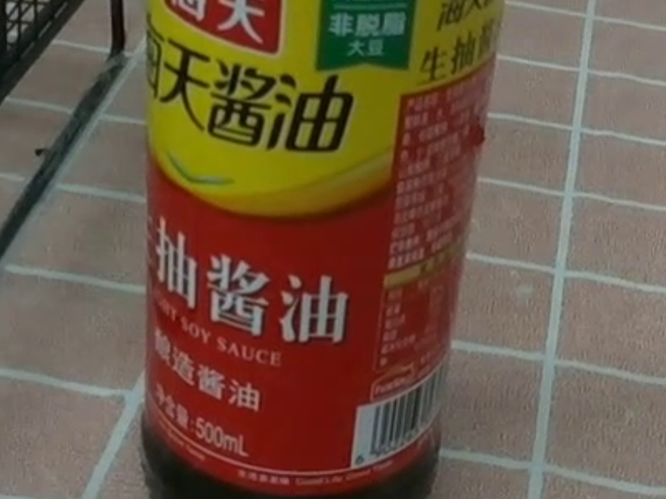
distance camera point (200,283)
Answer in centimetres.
27.9cm

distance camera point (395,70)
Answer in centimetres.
24.2cm

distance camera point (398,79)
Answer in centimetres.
24.3cm

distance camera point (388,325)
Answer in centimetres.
28.1cm

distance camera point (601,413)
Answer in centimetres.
38.5cm

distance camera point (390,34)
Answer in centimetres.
23.7cm

